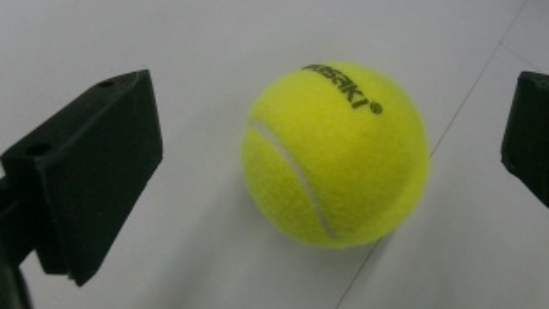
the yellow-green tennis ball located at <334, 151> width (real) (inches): 2.3
